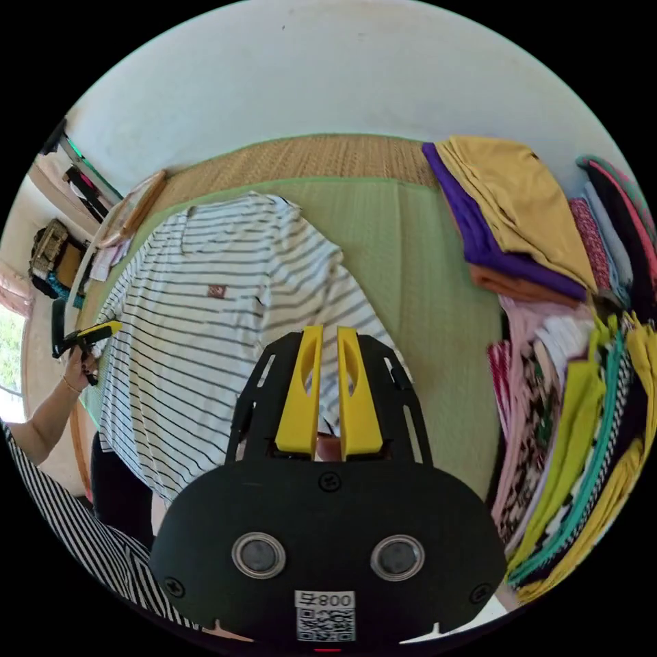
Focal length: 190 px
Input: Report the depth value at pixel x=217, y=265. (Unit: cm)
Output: Depth: 29.6 cm.
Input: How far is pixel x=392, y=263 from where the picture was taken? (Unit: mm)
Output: It's 262 mm away.
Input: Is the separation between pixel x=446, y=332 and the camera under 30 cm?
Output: yes
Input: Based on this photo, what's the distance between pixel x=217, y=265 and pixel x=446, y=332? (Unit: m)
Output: Estimated: 0.383 m.
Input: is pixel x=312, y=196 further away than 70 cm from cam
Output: no
